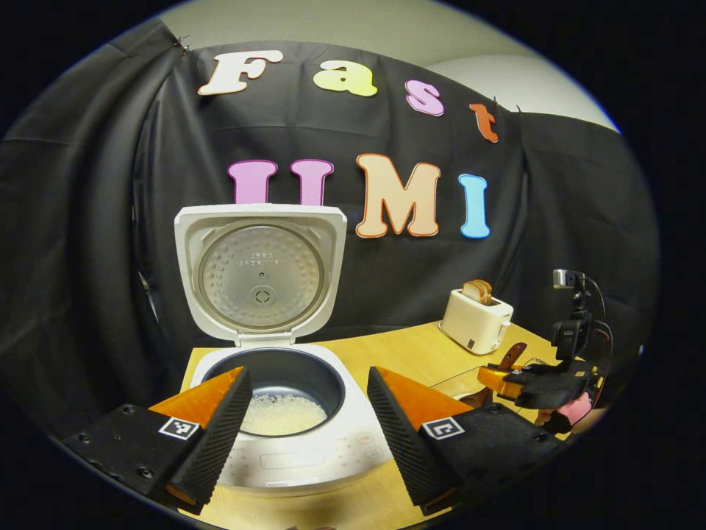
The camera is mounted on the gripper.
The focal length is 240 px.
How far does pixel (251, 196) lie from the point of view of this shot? Approx. 0.581 m
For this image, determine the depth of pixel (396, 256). Approx. 0.762 m
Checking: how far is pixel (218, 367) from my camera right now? Approx. 0.256 m
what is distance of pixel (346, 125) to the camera Approx. 0.597 m
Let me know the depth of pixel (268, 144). Approx. 0.554 m
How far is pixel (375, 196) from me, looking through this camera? Approx. 0.673 m
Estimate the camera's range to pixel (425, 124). Approx. 0.669 m
